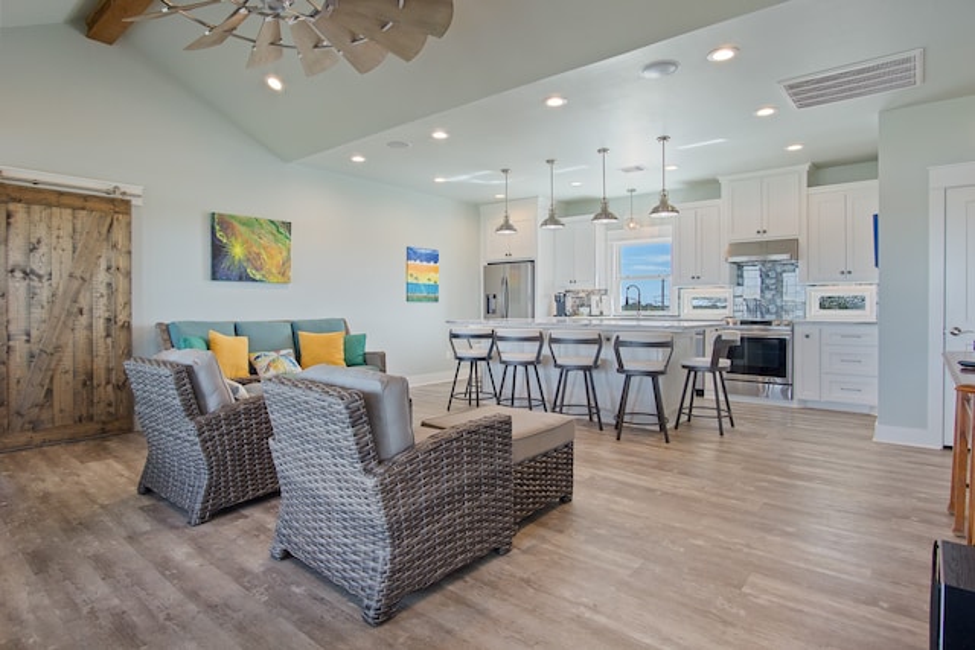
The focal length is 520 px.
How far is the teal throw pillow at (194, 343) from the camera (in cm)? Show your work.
Opposite edges: (180, 342), (208, 343)
Physical size ≈ 24.4 cm
Size in pixels = √((208 − 180)² + (343 − 342)²) = 28 px
Depth = focal length × physical size ÷ size in pixels = 520 × 24.4 ÷ 28 = 453.1 cm
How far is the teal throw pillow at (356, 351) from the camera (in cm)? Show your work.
Opposite edges: (355, 333), (354, 366)
Physical size ≈ 35.5 cm
Size in pixels = √((355 − 354)² + (366 − 333)²) = 33 px
Depth = focal length × physical size ÷ size in pixels = 520 × 35.5 ÷ 33 = 559.4 cm
